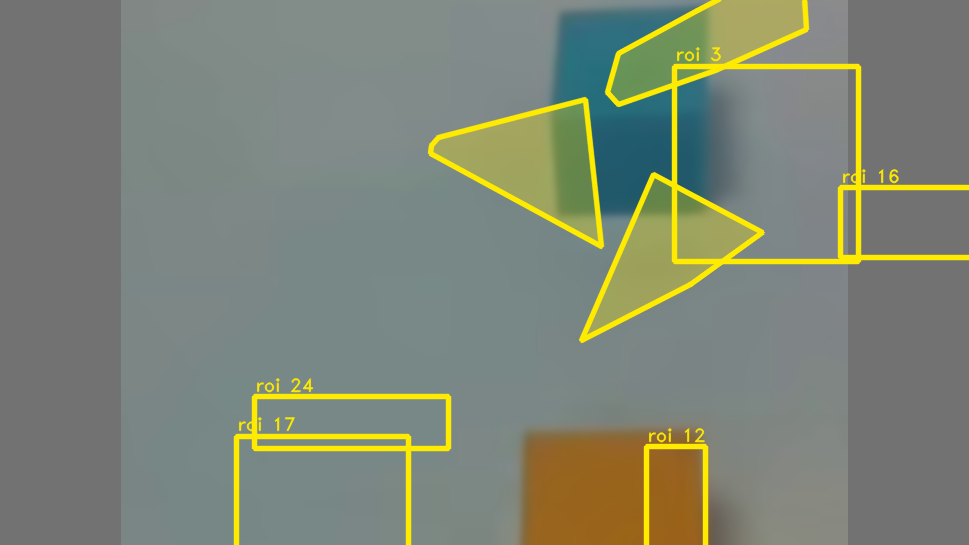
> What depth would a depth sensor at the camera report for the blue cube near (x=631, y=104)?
It's about 0.434 meters away.
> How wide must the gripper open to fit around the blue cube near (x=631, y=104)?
0.040 meters or so.
